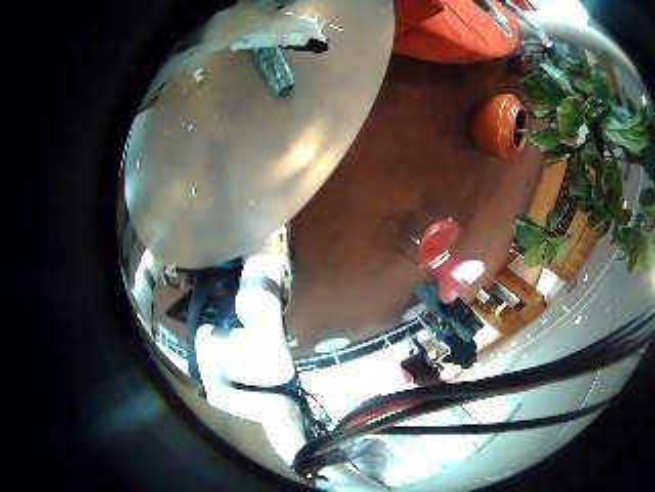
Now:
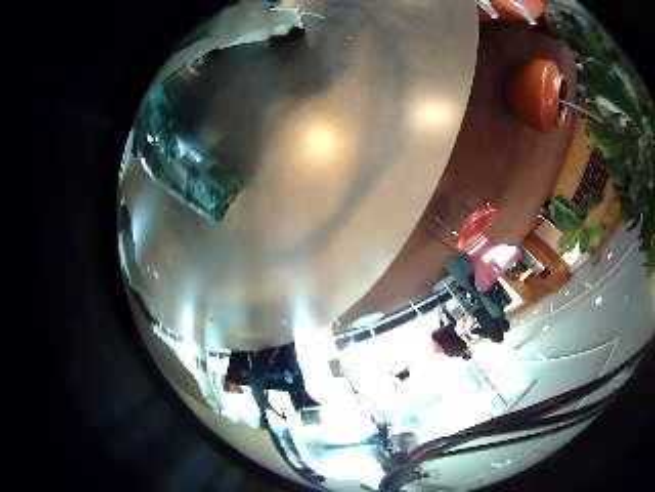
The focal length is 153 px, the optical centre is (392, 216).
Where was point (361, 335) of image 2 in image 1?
[325, 361]
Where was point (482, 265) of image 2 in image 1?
[448, 281]
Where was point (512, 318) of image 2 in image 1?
[489, 352]
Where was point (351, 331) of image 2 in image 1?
[313, 356]
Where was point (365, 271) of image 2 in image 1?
[320, 166]
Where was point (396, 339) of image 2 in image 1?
[362, 368]
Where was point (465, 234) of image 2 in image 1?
[429, 247]
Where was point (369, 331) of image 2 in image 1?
[334, 358]
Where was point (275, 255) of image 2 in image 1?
[283, 132]
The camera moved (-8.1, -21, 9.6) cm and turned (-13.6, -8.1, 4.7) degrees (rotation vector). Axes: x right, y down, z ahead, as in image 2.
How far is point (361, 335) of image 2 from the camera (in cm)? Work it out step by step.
Match in image 1: (325, 361)
Lens distortion: too large to triangulate
Depth ≈ 260.1 cm
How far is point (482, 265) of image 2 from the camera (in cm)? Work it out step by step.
Match in image 1: (448, 281)
Lens distortion: too large to triangulate
Depth ≈ 107.6 cm
